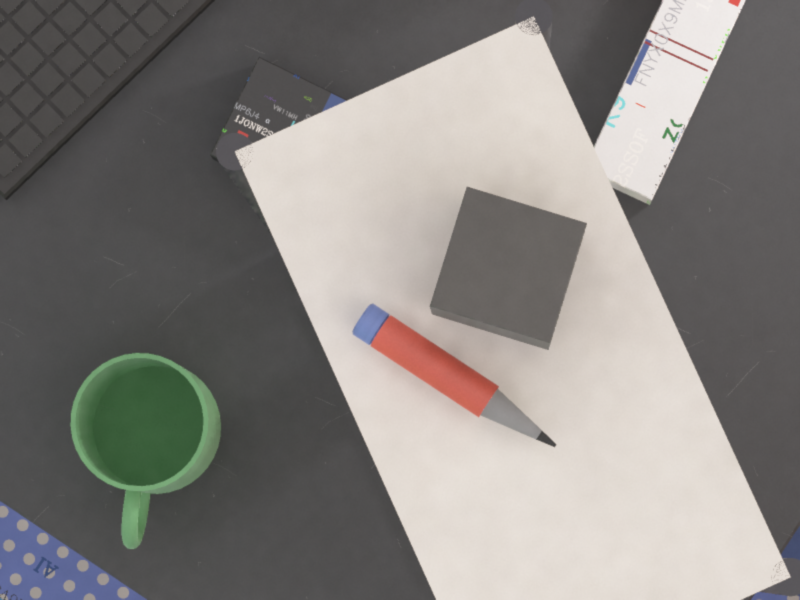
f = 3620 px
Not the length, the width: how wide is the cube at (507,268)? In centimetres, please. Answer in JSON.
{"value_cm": 6}
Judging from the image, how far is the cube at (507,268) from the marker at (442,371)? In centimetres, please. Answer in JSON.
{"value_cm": 7}
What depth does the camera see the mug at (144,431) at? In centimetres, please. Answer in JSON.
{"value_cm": 237}
